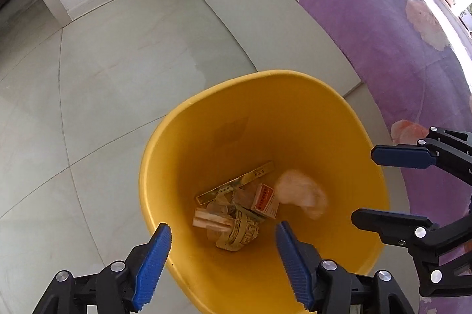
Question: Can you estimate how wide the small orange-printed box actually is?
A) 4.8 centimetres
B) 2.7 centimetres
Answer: A

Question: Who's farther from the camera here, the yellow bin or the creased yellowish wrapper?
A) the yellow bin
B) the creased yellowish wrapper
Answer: B

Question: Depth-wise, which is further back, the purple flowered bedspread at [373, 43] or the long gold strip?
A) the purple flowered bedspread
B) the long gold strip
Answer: B

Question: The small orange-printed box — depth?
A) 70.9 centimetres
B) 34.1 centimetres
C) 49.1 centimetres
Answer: B

